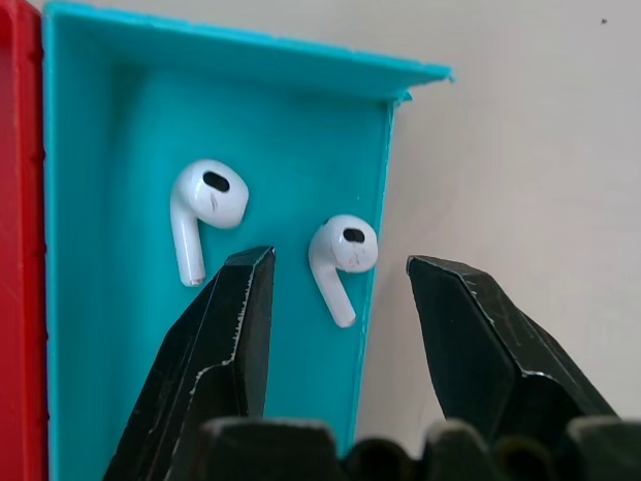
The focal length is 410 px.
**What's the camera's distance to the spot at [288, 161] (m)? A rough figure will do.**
0.11 m

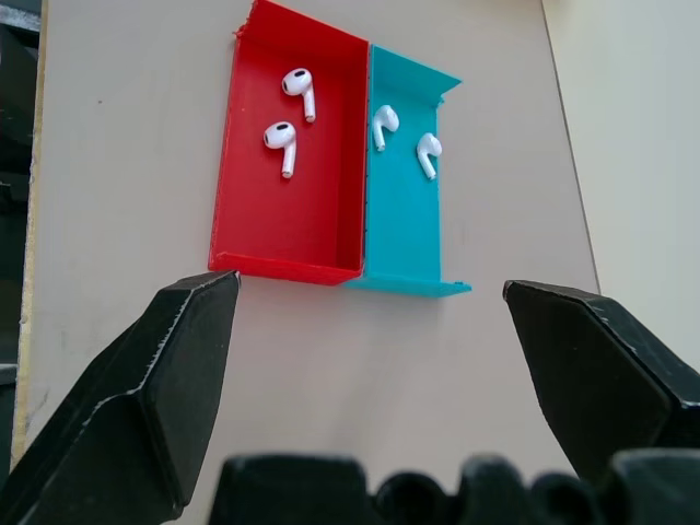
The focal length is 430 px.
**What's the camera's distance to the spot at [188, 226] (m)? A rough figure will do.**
0.22 m

